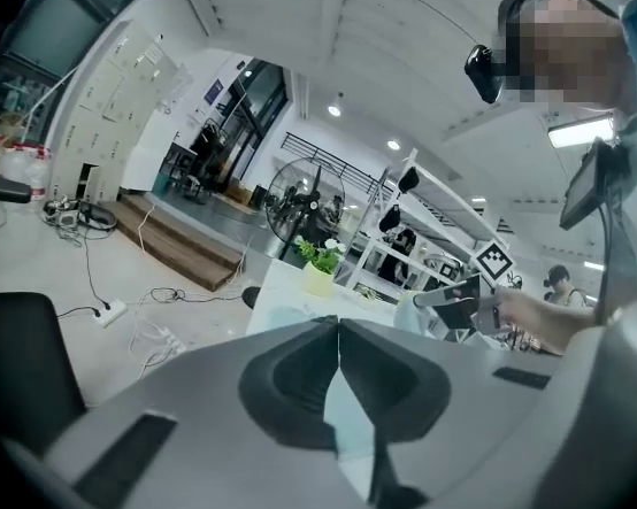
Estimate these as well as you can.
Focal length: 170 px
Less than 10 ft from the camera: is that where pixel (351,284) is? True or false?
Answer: true
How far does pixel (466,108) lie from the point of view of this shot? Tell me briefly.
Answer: Its depth is about 3.7 ft.
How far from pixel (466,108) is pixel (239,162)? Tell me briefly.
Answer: Straight line: 20.4 ft.
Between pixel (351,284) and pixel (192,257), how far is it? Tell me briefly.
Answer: About 5.1 ft apart.
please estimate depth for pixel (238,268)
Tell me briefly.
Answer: Around 6.1 ft.
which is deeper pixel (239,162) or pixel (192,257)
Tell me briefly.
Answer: The more distant is pixel (239,162).
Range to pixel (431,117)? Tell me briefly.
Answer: 5.3 ft.
